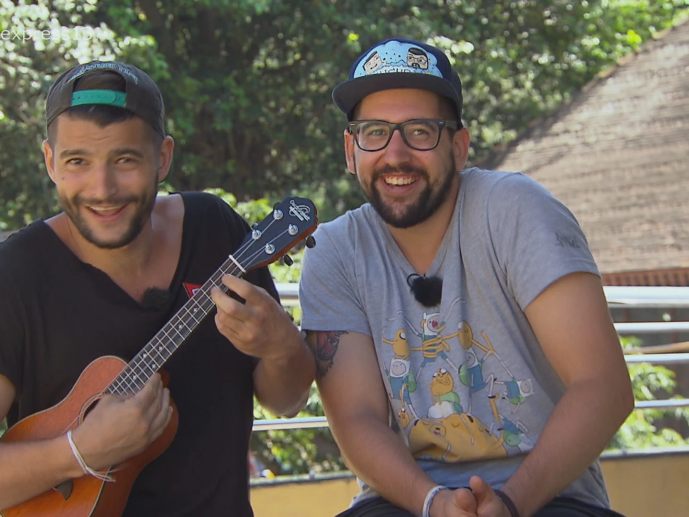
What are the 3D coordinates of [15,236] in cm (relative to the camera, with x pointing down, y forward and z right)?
(-5, 237, -75)

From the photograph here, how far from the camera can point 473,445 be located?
7.73 ft

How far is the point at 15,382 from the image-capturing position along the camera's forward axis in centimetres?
223

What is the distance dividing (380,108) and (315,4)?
27.7ft

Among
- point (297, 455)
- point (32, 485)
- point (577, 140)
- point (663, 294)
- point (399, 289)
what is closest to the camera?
point (32, 485)

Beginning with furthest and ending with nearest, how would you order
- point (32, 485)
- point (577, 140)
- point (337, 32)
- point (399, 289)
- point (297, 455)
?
point (577, 140) > point (337, 32) > point (297, 455) > point (399, 289) > point (32, 485)

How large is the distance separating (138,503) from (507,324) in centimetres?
94

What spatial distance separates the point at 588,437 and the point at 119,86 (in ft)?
4.25

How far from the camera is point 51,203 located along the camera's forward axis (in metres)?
10.7

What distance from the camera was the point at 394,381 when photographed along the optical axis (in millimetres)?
2462

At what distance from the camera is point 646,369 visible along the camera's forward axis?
858 centimetres

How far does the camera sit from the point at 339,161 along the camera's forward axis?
12.6 m

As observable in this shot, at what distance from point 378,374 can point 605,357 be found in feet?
1.77

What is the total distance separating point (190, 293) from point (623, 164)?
437 inches

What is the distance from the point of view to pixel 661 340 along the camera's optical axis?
12672 millimetres

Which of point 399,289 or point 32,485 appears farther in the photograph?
point 399,289

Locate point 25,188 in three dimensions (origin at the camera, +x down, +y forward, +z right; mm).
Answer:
(-711, 10670, -3263)

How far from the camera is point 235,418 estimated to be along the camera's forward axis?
8.14 feet

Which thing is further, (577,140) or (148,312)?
(577,140)

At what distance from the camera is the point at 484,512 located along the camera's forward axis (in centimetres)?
212

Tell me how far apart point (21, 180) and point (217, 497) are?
8738mm

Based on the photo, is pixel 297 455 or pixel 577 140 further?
pixel 577 140

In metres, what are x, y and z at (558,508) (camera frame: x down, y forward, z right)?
(0.55, 2.28, 0.47)
